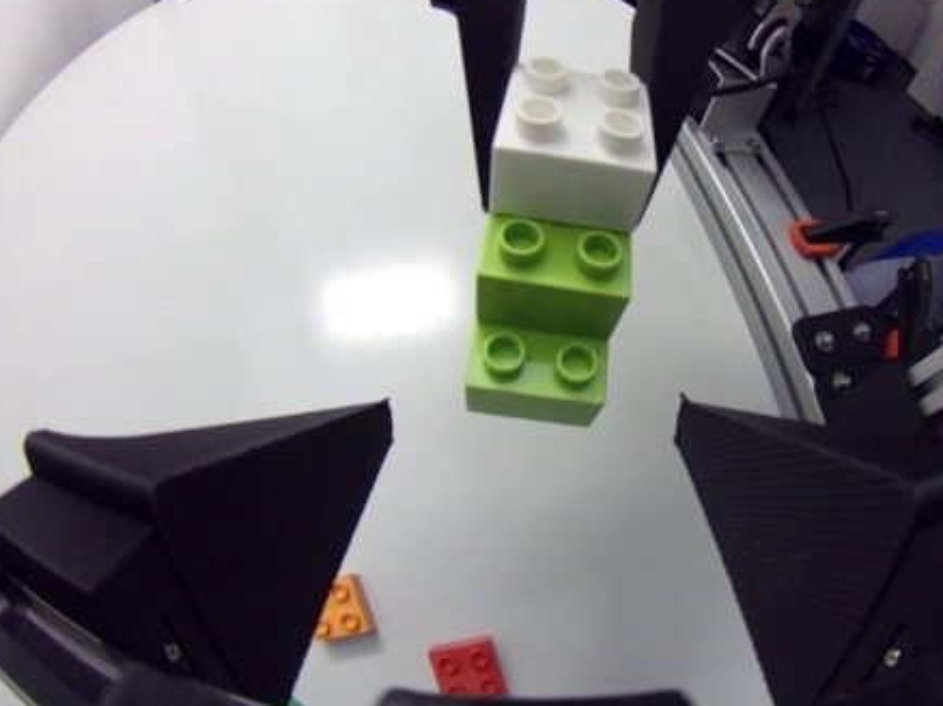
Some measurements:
Operator: What length does the lime green brick at column 537, row 373 have (metres)? No need to be exact. Reply in plain English.
Robot: Approximately 0.03 m.
Operator: What's the actual width across the lime green brick at column 537, row 373 (metres)? No need to be exact. Reply in plain English.
Robot: Somewhere near 0.02 m.
Operator: gripper aperture needed for the white brick at column 575, row 168 (metres)? No need to be exact. Reply in plain English.
Robot: 0.03 m
Operator: Please report the distance between the lens and the lime green brick at column 537, row 373. [metres] No need to be exact. Reply in plain English.
Robot: Maybe 0.11 m.
Operator: Which one is closer up, the white brick at column 575, row 168 or the orange brick at column 345, row 620? Reply in plain English.
Robot: Going with the white brick.
